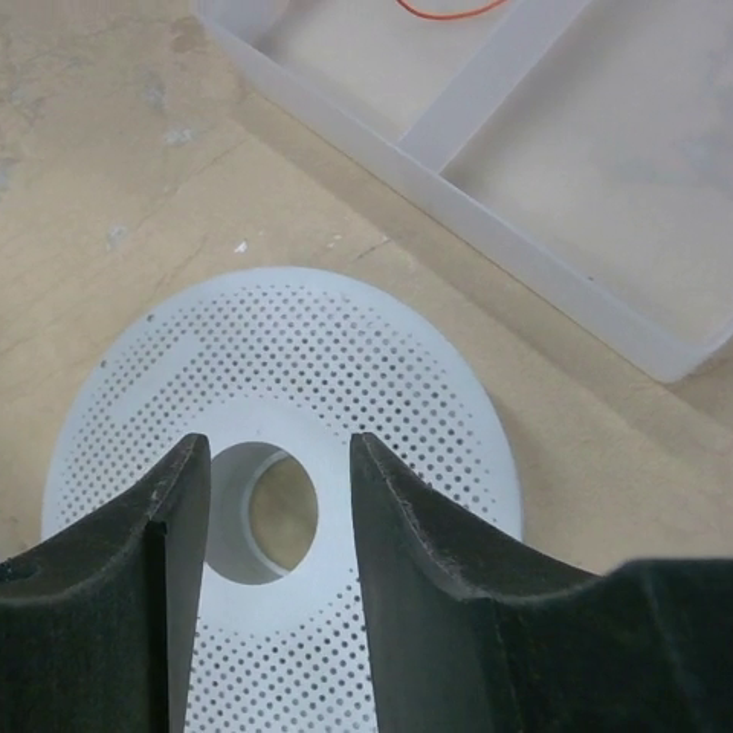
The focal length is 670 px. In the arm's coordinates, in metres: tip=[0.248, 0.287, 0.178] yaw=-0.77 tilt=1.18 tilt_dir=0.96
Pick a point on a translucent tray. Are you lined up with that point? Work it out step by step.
Translucent tray: pixel (643, 144)
Where the gripper would land if it went straight down: (415, 497)
Error right in the picture ~ 0.111 m
Error up in the picture ~ 0.152 m
Picture right, in the arm's axes = (cos(yaw), sin(yaw)) = (cos(-0.77), sin(-0.77)) = (0.718, -0.696)
Picture up, in the arm's axes = (-sin(yaw), cos(yaw)) = (0.696, 0.718)
Move = error right * picture right + error up * picture up = 0.111 * (0.718, -0.696) + 0.152 * (0.696, 0.718) = (0.185, 0.032) m
New position = tip + move = (0.248, 0.287) + (0.185, 0.032) = (0.433, 0.319) m
Length of the move = sqrt(0.185**2 + 0.032**2) = 0.188 m
Lined up (within 0.02 m)? 0.188 >= 0.02, so no
